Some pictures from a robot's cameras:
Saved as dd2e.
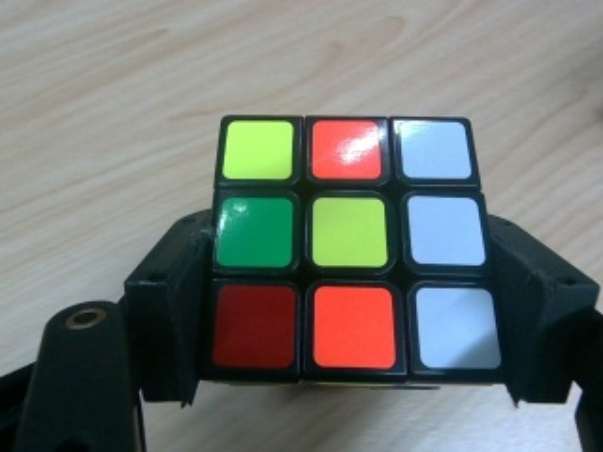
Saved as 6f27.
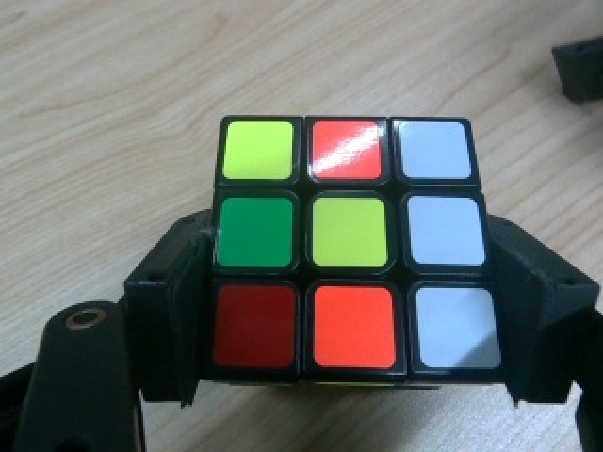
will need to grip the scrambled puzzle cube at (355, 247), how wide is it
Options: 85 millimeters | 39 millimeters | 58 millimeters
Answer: 58 millimeters
